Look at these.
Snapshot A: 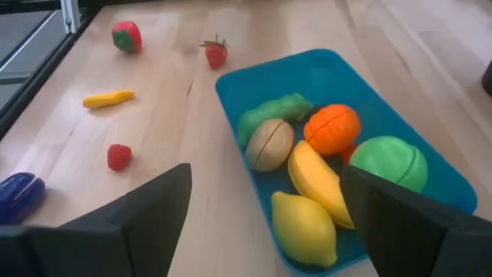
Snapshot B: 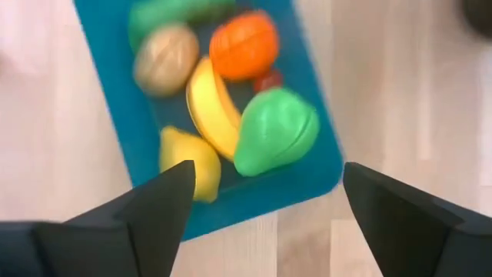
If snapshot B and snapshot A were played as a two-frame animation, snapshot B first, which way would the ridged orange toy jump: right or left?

right

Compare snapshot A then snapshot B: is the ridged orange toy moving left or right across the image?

left

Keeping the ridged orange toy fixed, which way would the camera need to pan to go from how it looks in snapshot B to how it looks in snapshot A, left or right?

left

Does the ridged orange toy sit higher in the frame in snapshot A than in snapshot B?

no

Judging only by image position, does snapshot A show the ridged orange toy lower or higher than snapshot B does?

lower

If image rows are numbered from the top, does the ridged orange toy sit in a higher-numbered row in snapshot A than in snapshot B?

yes

